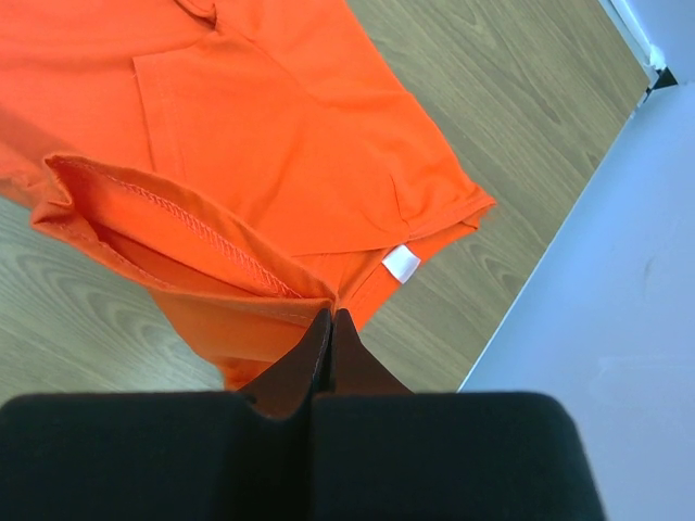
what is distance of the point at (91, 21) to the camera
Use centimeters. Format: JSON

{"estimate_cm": 27.2}

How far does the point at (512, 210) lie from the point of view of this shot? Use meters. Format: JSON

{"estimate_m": 0.426}

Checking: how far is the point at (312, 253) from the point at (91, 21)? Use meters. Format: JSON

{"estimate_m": 0.211}

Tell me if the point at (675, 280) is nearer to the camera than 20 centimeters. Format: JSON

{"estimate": false}

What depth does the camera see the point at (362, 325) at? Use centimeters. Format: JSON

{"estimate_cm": 36.9}

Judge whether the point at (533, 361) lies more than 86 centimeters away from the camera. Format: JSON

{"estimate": false}

